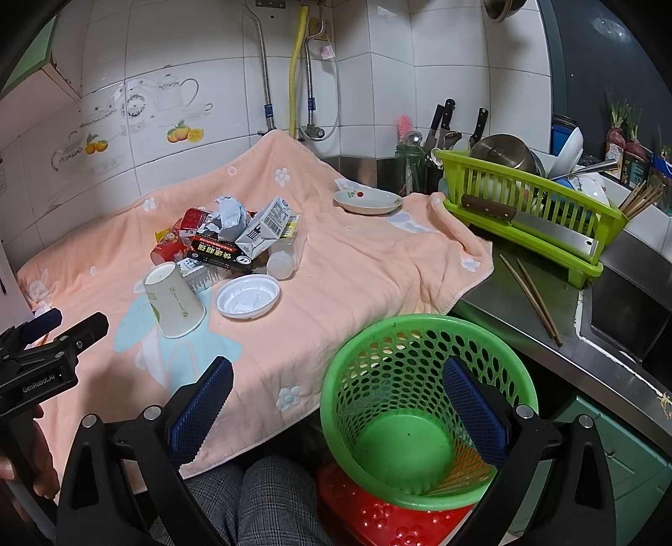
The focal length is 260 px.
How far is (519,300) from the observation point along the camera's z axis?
0.33m

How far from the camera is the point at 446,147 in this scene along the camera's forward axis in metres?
0.66

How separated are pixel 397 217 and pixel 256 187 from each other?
0.36 m

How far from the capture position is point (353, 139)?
752 mm

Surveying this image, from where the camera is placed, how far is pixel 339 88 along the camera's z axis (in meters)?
0.67

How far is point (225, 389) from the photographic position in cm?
9.3

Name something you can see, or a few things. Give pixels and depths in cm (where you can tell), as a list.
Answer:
- red stool (377, 517)
- steel counter (524, 319): 29.9 cm
- green mesh basket (423, 403)
- small dish (367, 202)
- green dish rack (533, 210): 37.0 cm

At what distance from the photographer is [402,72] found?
0.62m

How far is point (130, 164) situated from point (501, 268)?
0.85m

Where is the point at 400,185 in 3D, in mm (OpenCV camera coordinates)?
(201, -311, 740)

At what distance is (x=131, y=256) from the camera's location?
0.48 m

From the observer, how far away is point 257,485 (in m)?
0.26

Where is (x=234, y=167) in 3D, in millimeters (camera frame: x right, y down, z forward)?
(-268, -315, 602)

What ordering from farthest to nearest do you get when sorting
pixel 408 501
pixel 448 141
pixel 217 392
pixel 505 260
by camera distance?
pixel 448 141 → pixel 505 260 → pixel 408 501 → pixel 217 392

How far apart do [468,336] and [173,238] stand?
55.0cm

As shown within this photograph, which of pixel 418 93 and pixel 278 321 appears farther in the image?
pixel 418 93

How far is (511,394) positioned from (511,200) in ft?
1.16

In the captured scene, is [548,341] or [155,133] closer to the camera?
[548,341]
